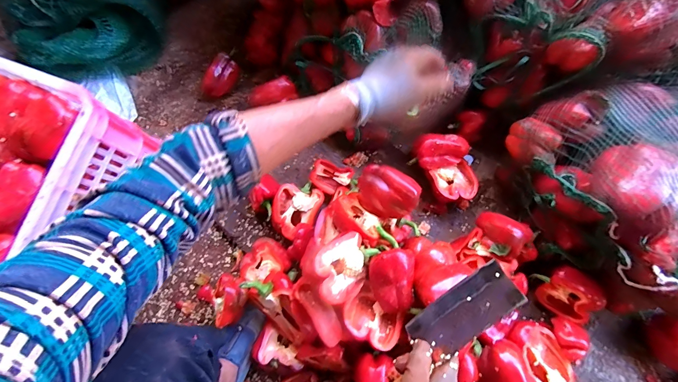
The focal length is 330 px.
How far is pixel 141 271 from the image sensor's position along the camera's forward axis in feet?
0.76

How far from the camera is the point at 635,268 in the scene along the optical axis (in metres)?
0.47

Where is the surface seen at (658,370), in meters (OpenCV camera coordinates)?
(0.590, 0.331, 0.606)

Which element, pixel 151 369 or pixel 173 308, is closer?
pixel 151 369

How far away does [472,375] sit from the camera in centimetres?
51.3

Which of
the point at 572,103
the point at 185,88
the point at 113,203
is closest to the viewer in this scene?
the point at 113,203

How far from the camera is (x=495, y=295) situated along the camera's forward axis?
0.40m

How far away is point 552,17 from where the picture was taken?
52.7 centimetres

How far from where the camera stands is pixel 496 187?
69.5cm

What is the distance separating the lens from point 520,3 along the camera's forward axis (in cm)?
54.7

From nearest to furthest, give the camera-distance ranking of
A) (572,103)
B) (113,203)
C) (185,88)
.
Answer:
(113,203)
(572,103)
(185,88)

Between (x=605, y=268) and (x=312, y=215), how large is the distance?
20.21 inches

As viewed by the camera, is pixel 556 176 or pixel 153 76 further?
pixel 153 76

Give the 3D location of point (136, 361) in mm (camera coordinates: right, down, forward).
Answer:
(-160, 135, 260)

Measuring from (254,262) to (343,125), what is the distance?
362mm

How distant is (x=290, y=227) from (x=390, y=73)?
357 millimetres

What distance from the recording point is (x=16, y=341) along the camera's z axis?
162 millimetres

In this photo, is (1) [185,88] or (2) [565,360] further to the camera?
(1) [185,88]

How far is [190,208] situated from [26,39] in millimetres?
811

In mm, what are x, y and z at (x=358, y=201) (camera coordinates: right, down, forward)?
(36, 19, 592)

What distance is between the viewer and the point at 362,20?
1.891ft

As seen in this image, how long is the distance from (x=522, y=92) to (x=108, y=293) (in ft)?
2.29

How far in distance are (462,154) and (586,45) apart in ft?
0.84
